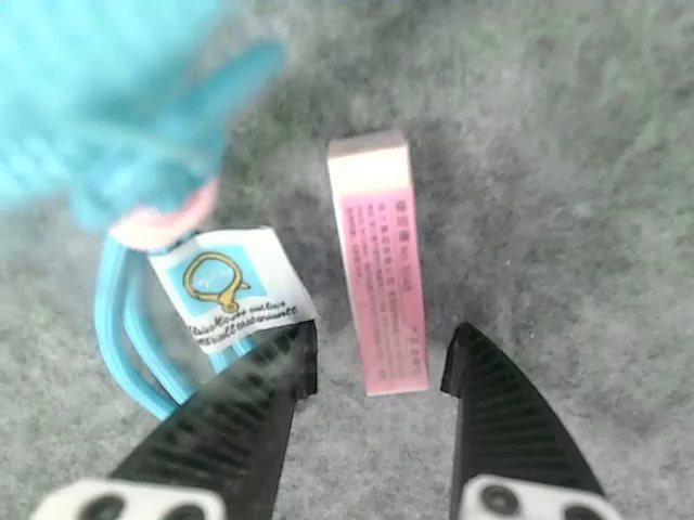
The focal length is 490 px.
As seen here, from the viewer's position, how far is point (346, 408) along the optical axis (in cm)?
13.9

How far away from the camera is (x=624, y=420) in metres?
0.139

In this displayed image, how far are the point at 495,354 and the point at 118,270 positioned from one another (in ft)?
0.300

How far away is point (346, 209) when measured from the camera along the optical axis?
10.0 cm

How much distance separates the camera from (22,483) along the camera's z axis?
156 millimetres

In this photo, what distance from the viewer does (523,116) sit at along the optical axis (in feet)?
0.339

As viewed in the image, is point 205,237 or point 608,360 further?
point 608,360

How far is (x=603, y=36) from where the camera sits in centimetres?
9.6

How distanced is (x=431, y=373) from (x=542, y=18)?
0.088 m

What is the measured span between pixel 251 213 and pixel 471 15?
62mm

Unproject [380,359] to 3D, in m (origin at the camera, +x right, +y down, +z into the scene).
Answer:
(0.005, 0.024, 0.118)

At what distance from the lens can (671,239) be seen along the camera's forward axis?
11.4 cm

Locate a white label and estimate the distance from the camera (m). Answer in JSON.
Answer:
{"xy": [230, 288], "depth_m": 0.114}

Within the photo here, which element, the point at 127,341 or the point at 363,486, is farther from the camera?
the point at 363,486

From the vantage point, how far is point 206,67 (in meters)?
0.100

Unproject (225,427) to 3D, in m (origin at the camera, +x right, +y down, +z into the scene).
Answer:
(-0.025, 0.031, 0.091)

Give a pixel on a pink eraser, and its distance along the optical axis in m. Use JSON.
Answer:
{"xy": [380, 288], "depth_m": 0.108}

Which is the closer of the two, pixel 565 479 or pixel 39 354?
pixel 565 479

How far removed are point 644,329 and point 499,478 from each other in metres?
0.071
